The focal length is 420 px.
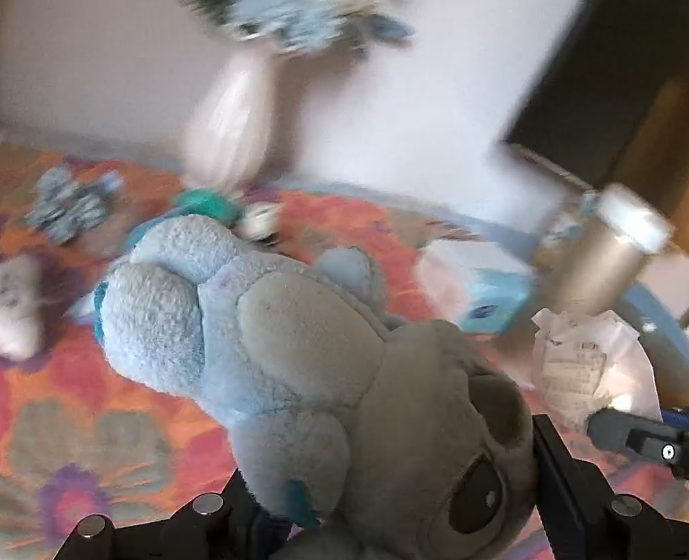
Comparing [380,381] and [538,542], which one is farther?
[538,542]

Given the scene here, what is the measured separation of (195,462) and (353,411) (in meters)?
0.149

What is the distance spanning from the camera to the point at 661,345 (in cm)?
46.2

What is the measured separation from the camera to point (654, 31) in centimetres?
43.5

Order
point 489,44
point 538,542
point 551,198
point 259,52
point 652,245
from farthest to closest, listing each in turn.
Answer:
point 551,198
point 489,44
point 259,52
point 652,245
point 538,542

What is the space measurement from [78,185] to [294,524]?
0.248 m

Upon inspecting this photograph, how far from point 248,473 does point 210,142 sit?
0.351 meters

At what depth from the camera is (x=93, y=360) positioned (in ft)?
0.689

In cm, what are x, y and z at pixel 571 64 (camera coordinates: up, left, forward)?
(30.0, -28.9, 45.4)

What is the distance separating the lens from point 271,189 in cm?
46.3

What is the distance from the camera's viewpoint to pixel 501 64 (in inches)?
21.01

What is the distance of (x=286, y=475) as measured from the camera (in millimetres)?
72

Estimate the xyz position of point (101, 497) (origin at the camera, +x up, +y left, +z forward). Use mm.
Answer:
(-95, 117, 153)

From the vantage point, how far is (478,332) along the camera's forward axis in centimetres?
38.2

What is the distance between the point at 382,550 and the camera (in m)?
0.074

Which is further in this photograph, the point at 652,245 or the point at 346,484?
the point at 652,245

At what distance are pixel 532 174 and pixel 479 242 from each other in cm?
35.2

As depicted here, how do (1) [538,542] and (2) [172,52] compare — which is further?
(2) [172,52]

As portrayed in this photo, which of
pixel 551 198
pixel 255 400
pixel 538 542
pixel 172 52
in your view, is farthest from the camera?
pixel 551 198

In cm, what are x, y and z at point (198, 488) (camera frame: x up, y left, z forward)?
(-9.8, 7.4, 17.9)

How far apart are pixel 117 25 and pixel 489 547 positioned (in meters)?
0.528

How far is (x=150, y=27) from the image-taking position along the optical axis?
373 mm

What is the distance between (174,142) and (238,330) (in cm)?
46.9
